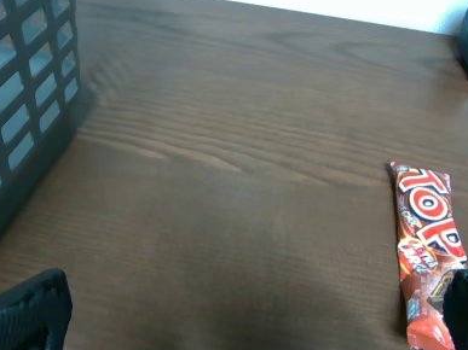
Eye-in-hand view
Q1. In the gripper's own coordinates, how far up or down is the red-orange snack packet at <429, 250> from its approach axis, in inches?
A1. 4.2 inches down.

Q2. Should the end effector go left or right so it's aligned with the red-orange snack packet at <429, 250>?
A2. Right.

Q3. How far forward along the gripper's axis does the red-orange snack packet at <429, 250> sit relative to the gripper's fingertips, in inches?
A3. 5.6 inches.

